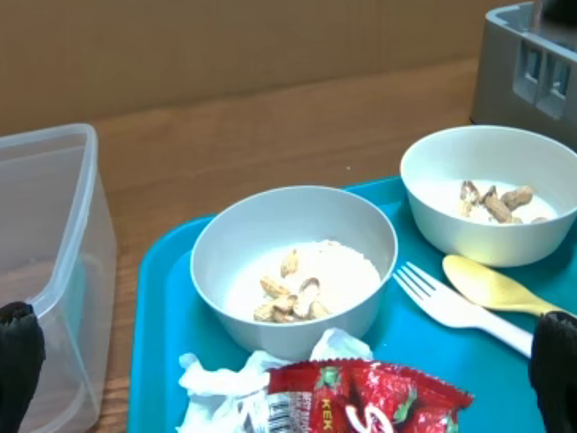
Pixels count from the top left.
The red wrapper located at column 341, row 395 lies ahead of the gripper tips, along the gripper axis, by 2.4 inches.
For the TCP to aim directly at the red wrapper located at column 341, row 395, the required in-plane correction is 0.8 inches right and 3.8 inches down.
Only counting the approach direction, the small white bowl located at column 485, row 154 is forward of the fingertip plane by 11.2 inches.
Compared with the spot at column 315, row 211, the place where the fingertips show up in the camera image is lower.
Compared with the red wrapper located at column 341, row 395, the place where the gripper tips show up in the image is higher.
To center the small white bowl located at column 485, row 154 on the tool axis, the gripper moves 6.0 inches right and 4.2 inches down.
